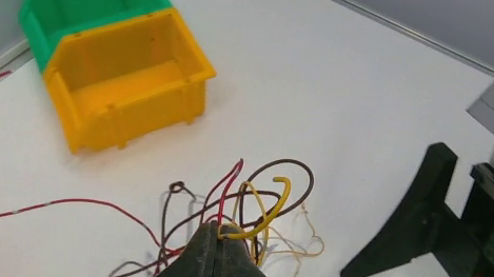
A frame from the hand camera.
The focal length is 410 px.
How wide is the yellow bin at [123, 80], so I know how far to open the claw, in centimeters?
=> Edge to edge, the yellow bin at [123, 80] spans 18 cm.
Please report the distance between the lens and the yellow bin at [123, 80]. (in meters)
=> From the lens, the yellow bin at [123, 80] is about 0.54 m away.
